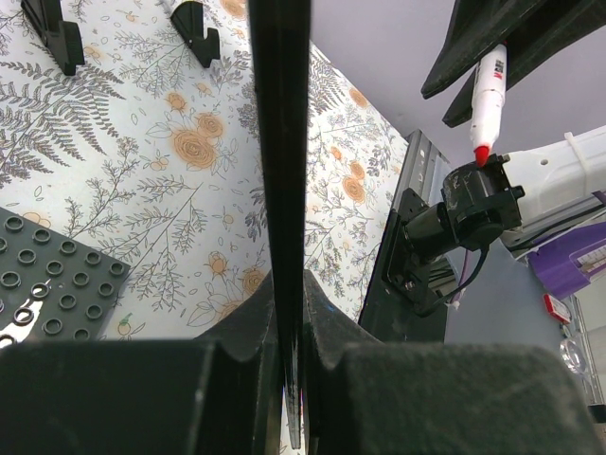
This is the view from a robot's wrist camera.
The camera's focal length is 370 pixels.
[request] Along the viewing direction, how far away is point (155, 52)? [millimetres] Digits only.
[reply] 380
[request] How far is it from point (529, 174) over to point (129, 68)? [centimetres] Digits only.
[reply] 41.4
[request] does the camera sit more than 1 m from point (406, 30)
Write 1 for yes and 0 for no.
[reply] 0
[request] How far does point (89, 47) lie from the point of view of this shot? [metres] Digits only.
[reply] 0.331
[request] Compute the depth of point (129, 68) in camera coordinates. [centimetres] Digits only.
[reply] 34.8
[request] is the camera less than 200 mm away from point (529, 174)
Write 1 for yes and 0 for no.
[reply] 0
